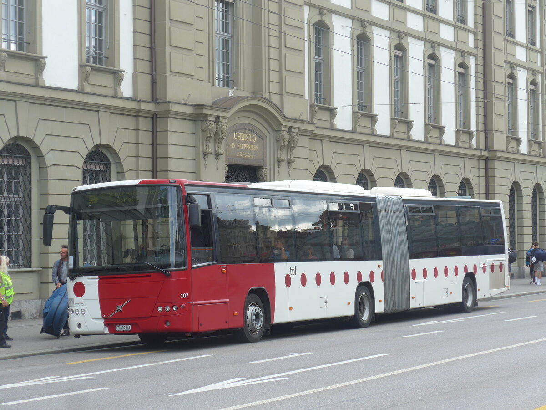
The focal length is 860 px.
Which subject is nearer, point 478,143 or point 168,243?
point 168,243

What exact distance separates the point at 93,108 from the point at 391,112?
1515cm

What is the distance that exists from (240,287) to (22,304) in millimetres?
7218

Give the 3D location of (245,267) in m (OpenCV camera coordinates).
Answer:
(-0.50, 1.11, 15.23)

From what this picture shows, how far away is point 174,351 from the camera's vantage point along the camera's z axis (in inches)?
566

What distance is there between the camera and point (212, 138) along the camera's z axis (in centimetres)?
2419

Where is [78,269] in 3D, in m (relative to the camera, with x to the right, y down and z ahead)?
(-3.27, 1.08, 14.43)

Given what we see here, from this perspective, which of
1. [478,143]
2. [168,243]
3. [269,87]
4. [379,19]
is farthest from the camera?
[478,143]

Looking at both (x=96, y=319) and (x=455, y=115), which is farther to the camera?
(x=455, y=115)

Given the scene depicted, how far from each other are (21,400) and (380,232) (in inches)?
459

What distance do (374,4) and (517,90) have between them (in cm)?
1366

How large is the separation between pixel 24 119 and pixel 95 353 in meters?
7.78

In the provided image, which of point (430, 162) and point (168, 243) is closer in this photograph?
point (168, 243)

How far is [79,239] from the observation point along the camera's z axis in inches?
569

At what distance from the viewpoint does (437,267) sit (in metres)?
21.5

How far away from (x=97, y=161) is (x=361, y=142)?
12.4 metres

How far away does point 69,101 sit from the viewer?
20984 millimetres

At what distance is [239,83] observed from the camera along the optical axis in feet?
86.8

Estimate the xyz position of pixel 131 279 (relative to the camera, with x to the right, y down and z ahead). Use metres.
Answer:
(-2.30, 1.21, 13.94)

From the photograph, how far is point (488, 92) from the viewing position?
133ft

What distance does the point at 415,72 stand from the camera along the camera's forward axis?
35.4 m

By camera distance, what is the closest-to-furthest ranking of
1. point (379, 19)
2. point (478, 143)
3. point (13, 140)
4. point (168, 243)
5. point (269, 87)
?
1. point (168, 243)
2. point (13, 140)
3. point (269, 87)
4. point (379, 19)
5. point (478, 143)

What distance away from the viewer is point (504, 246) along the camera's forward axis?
2483cm
